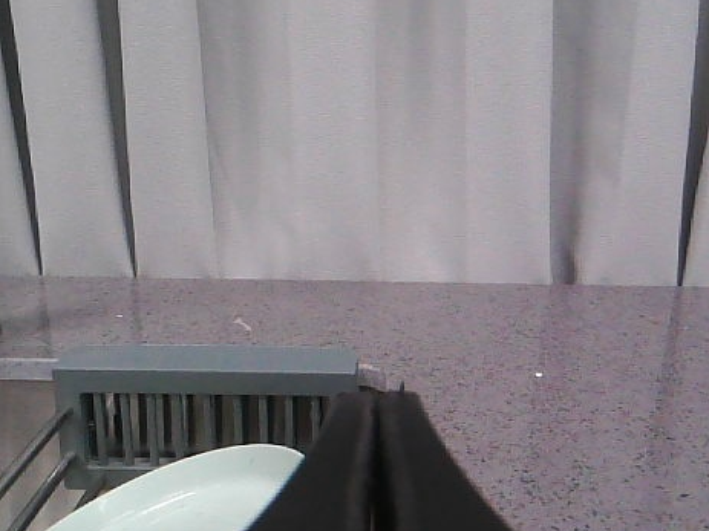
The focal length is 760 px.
Weighing the point at (519, 395) against the point at (352, 530) for camera distance, the nearer is the point at (352, 530).
The point at (13, 319) sits 580 millimetres from the camera.
The estimated depth of the point at (496, 343) from the camera is 529 millimetres.
The point at (118, 400) sits 501 millimetres from the camera.
A string stretched from the point at (256, 429) to the point at (118, 400) would measure 91 millimetres.
The distance separating the point at (496, 343) and the point at (352, 530) is roughly 463 millimetres.
